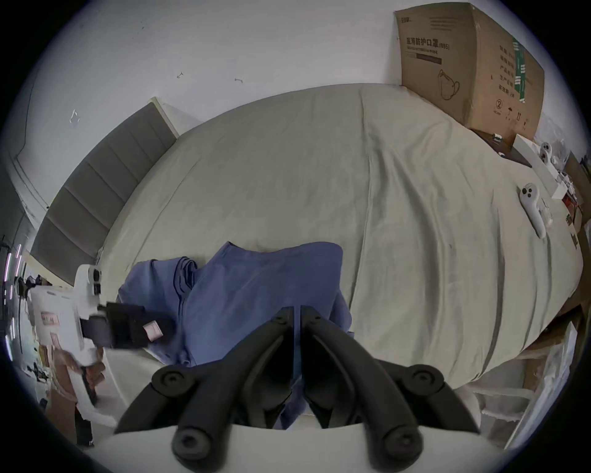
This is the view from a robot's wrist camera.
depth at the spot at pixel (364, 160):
28.6 centimetres
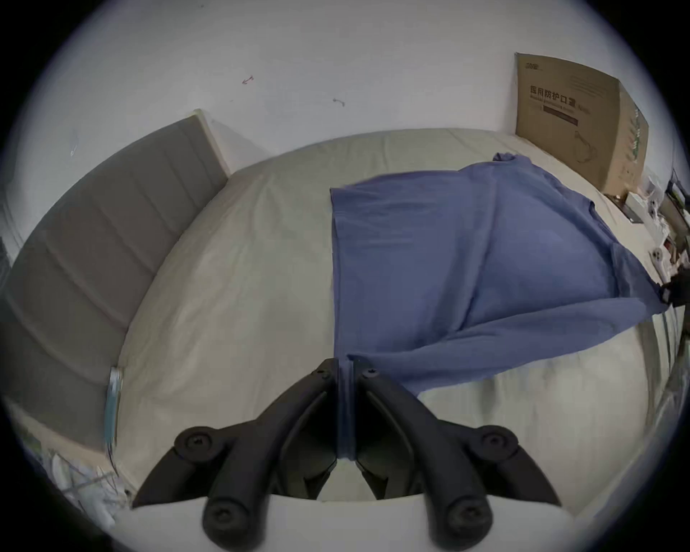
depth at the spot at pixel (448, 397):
13.7 centimetres
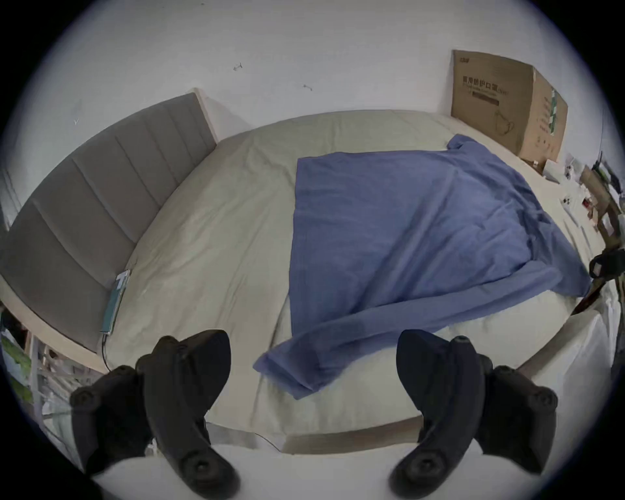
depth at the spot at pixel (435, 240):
22.0 centimetres
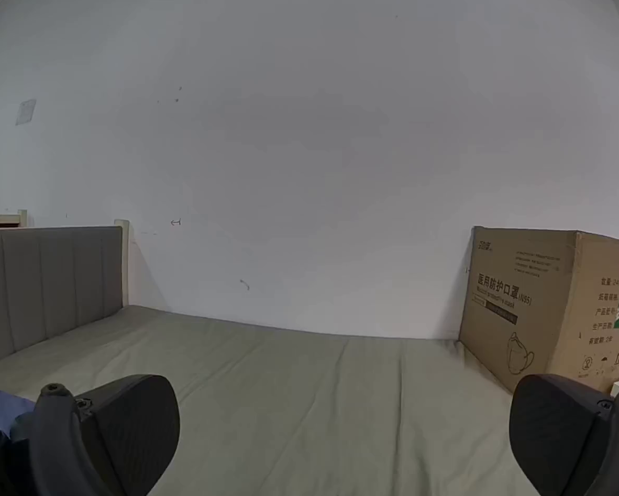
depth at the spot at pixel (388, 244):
113.4 centimetres
